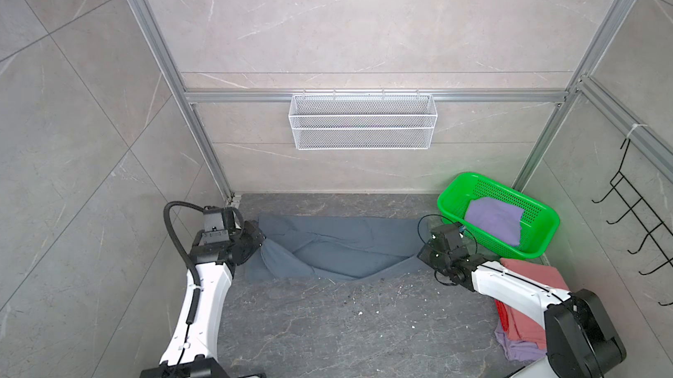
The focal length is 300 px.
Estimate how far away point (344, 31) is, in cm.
80.4
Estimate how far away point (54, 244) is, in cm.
55.8
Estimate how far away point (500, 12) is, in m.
0.78
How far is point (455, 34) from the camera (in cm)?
81.4
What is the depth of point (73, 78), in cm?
59.8
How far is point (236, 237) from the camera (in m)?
0.68
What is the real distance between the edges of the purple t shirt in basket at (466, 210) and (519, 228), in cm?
19.2
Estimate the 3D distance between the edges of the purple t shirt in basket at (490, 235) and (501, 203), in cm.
15.3
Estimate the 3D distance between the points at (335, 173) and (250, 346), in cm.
66.9
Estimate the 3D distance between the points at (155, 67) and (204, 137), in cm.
24.6
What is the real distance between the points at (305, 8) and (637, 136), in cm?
86.0
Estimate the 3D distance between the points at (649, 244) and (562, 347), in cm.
47.2
